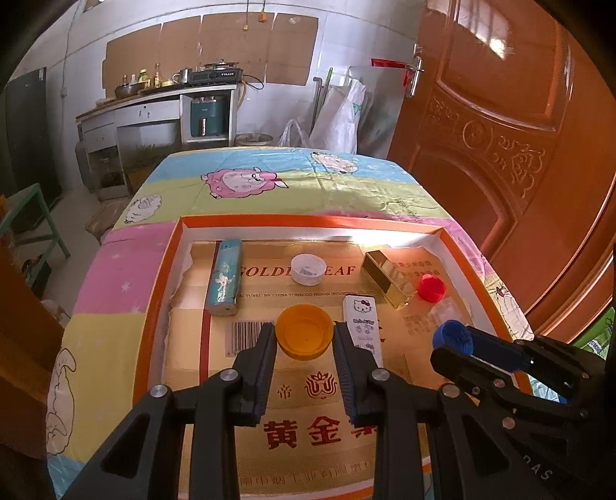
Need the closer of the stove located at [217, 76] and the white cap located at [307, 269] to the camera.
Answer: I'd say the white cap.
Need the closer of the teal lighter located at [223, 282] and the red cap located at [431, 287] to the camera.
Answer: I'd say the teal lighter.
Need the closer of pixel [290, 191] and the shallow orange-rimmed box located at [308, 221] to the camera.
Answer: I'd say the shallow orange-rimmed box located at [308, 221].
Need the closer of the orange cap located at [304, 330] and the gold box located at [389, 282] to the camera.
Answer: I'd say the orange cap.
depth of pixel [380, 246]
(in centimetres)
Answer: Depth: 25.8 cm.
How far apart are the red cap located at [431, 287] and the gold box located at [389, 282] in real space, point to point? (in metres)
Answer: Somewhere around 0.051 m.
